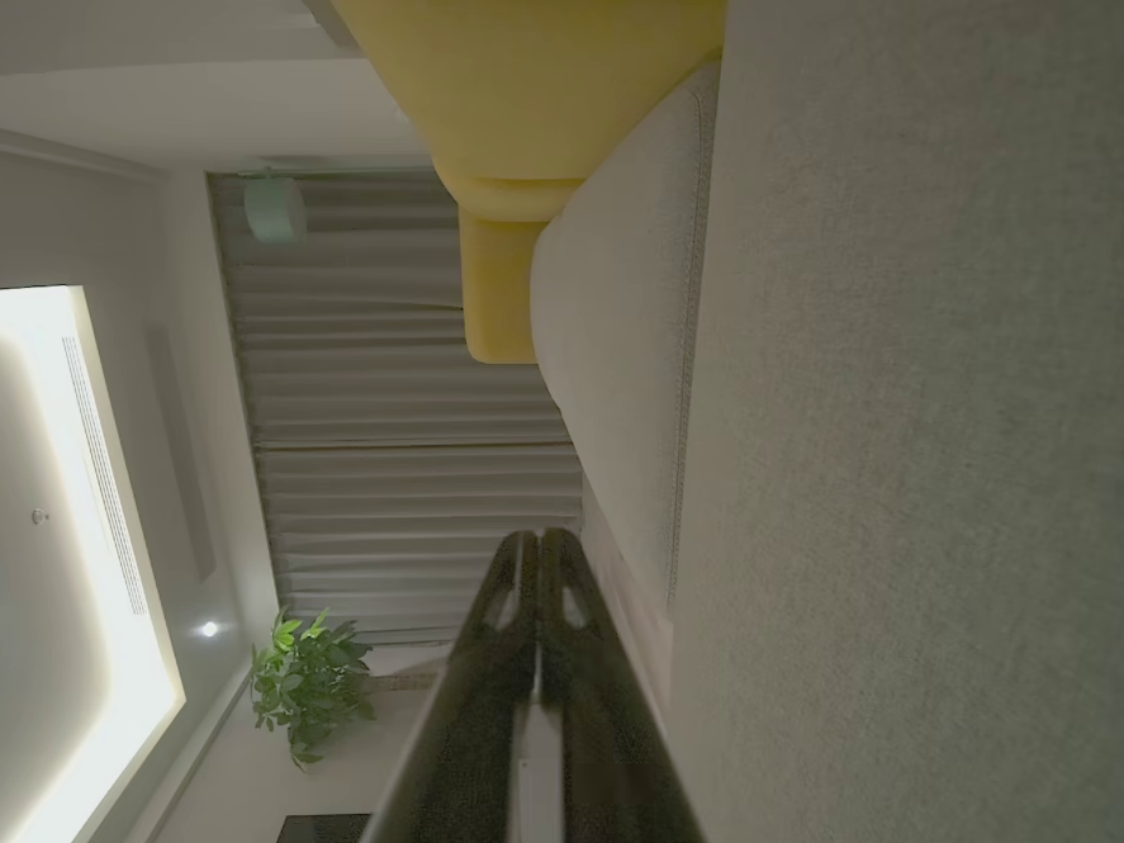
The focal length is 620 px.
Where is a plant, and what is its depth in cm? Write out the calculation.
Position in the image: (308, 677)
Endpoints: (307, 624), (315, 762)
Apparent span = sqrt((315 - 307)**2 + (762 - 624)**2) = 138 px
Physical span ~ 75.4 cm
Depth = focal length * physical span / apparent span = 620 * 75.4 / 138 = 338.8 cm
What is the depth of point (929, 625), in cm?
17.4
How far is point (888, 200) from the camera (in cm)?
18.8
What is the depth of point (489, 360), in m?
2.967
